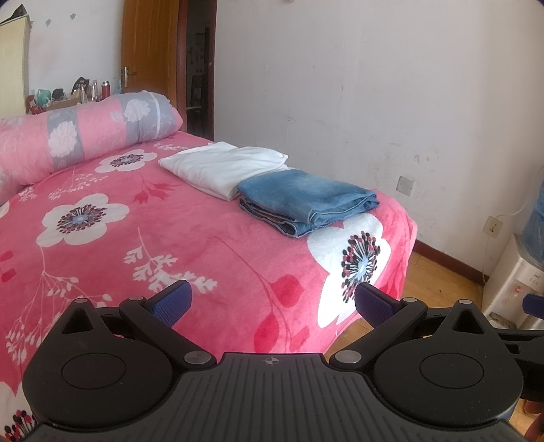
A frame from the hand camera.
Distance, the point at x=386, y=110 to the bedspread at x=102, y=258? 52.9 inches
Which is closer: the bedspread at x=102, y=258, the point at x=338, y=212? The bedspread at x=102, y=258
The folded jeans at x=308, y=201 — depth? 19.9 inches
Ranking the folded white garment at x=224, y=167 and the point at x=347, y=290 by distance from the camera, which comes out farther? The folded white garment at x=224, y=167
Distance of the point at x=282, y=303 from the lens? 15.2 inches
